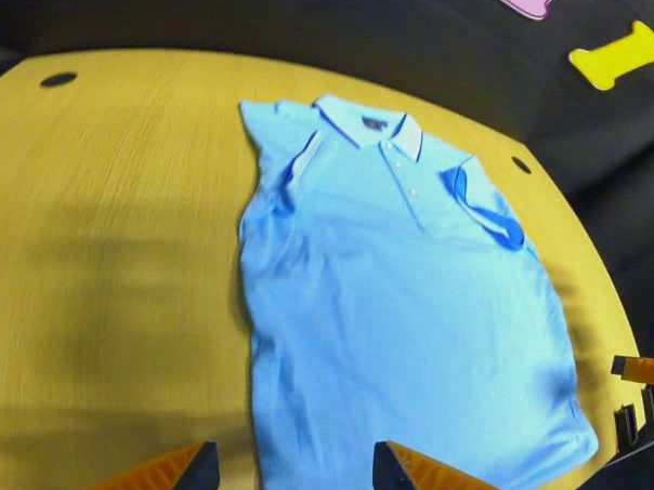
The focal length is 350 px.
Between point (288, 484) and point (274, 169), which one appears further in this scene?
point (274, 169)

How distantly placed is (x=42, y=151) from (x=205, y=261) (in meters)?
0.229

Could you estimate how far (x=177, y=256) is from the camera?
0.230m

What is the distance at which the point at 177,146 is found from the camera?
1.009 feet

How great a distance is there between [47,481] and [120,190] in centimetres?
24.8

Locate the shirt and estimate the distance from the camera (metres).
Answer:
[390,331], 0.248 metres

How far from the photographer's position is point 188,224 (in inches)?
9.93

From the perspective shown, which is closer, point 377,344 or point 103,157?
point 377,344

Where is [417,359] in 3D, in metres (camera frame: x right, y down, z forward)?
(0.068, 0.094, 0.241)

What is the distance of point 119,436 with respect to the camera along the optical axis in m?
0.138

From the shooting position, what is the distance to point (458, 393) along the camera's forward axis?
0.235 meters

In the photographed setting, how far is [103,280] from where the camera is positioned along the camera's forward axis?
19.7 centimetres

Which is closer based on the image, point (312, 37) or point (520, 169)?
point (312, 37)

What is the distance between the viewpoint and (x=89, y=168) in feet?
0.833

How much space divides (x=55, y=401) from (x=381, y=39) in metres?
0.644

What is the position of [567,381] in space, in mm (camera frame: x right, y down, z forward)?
(274, 158, 294)

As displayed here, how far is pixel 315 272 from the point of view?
0.258 metres

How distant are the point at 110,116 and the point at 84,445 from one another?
1.179 ft
